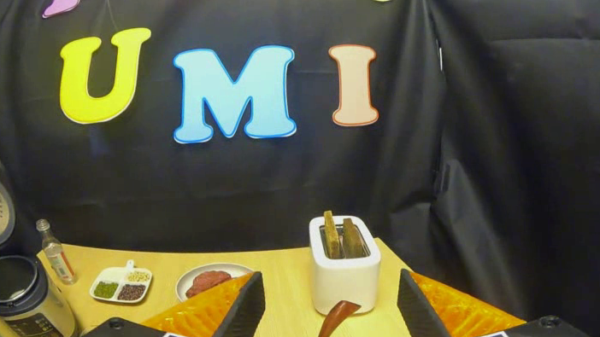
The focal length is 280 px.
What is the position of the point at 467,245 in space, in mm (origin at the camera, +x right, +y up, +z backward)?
(582, -316, -800)

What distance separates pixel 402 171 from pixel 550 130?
0.58 meters

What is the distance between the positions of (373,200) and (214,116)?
0.68 meters

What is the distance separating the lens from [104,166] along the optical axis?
0.74m

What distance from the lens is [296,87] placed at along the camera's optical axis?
863 millimetres

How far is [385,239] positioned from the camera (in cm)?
104.1

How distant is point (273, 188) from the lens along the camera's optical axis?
92.9 cm

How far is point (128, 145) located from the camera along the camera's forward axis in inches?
29.77

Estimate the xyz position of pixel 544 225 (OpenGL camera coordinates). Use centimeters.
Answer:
(73.6, -20.9, -56.7)

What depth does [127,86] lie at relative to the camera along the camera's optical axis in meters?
0.71

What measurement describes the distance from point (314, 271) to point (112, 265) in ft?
2.04

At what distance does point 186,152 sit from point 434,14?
3.748ft

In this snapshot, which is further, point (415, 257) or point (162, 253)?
point (415, 257)

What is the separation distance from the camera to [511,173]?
68.9 cm

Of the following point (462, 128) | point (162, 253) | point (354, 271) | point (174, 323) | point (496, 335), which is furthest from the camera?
point (462, 128)

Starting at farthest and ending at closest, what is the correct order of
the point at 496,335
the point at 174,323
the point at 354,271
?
the point at 354,271 → the point at 174,323 → the point at 496,335

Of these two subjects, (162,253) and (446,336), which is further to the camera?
(162,253)

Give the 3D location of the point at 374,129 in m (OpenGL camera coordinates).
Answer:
(0.276, 0.166, -0.977)

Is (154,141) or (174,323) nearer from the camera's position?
(174,323)

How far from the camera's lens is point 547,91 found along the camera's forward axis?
51.4cm

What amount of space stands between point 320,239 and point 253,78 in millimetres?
588

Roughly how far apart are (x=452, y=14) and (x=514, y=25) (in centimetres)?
30.2

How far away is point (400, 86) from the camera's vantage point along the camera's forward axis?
3.084 ft
